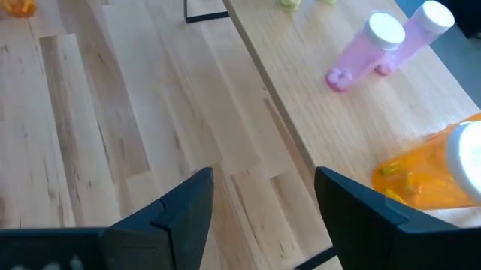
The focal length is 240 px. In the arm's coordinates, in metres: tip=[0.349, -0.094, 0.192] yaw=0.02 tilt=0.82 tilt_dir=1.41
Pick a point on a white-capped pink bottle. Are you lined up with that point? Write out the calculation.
White-capped pink bottle: pixel (379, 37)
Going straight down, the gripper lands at: (223, 223)
Offset right in the image ≈ 0.074 m
Offset up in the image ≈ 0.093 m
Image right, in the arm's axes = (cos(yaw), sin(yaw)) = (cos(0.02), sin(0.02)) = (1.000, 0.020)
Image up, in the arm's axes = (-sin(yaw), cos(yaw)) = (-0.020, 1.000)
Move = offset right * image right + offset up * image up = 0.074 * (1.000, 0.020) + 0.093 * (-0.020, 1.000) = (0.072, 0.094) m
New position = tip + move = (0.349, -0.094) + (0.072, 0.094) = (0.421, 0.000) m
Distance to move = sqrt(0.072^2 + 0.094^2) = 0.118 m
Lined up (within 0.02 m)? 0.118 >= 0.02, so no
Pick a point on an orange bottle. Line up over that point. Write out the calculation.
Orange bottle: pixel (428, 178)
Going straight down, the gripper lands at: (223, 223)
Offset right in the image ≈ 0.110 m
Offset up in the image ≈ 0.011 m
Image right, in the arm's axes = (cos(yaw), sin(yaw)) = (cos(0.02), sin(0.02)) = (1.000, 0.020)
Image up, in the arm's axes = (-sin(yaw), cos(yaw)) = (-0.020, 1.000)
Move = offset right * image right + offset up * image up = 0.110 * (1.000, 0.020) + 0.011 * (-0.020, 1.000) = (0.110, 0.013) m
New position = tip + move = (0.349, -0.094) + (0.110, 0.013) = (0.459, -0.081) m
Distance to move = sqrt(0.110^2 + 0.013^2) = 0.111 m
Already lined up (within 0.02 m)? 0.111 >= 0.02, so no
